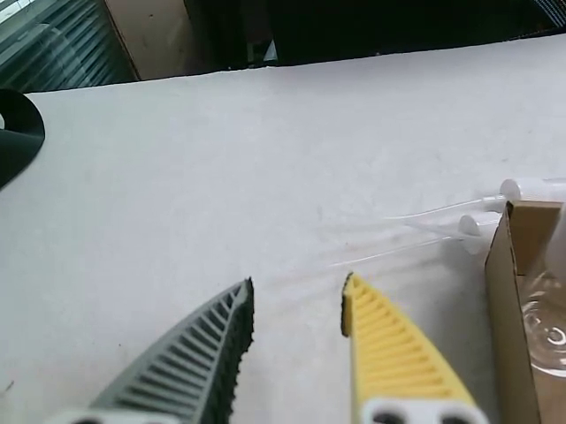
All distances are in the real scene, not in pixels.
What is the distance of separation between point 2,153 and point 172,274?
21.4cm

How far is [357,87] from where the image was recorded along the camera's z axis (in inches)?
14.69

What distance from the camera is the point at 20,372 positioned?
21.9 centimetres

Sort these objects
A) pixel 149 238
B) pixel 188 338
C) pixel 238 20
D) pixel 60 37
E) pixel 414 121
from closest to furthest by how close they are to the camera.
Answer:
1. pixel 188 338
2. pixel 149 238
3. pixel 414 121
4. pixel 60 37
5. pixel 238 20

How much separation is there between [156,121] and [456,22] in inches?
15.07

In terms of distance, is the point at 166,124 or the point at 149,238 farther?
the point at 166,124

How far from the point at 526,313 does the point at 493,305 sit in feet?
0.065

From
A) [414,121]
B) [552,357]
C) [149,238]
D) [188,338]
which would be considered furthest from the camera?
[414,121]

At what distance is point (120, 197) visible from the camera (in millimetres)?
310

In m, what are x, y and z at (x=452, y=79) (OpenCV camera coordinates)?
(0.151, -0.119, 0.359)

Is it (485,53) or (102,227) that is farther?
(485,53)

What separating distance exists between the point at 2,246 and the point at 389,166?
28.8 centimetres

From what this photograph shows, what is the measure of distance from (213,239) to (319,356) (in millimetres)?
107

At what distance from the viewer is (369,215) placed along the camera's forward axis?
0.263 meters

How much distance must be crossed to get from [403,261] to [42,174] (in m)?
0.307

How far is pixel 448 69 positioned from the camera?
0.373m

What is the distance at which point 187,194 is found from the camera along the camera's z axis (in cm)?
30.3

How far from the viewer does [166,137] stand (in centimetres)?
36.1

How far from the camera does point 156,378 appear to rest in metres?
0.086

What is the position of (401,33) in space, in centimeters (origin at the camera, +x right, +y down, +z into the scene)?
(14.9, -22.7, 50.9)

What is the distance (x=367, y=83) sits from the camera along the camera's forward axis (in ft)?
1.233

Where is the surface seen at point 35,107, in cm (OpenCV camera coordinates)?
(-25.0, -10.6, 40.4)

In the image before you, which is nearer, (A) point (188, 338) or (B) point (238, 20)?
(A) point (188, 338)
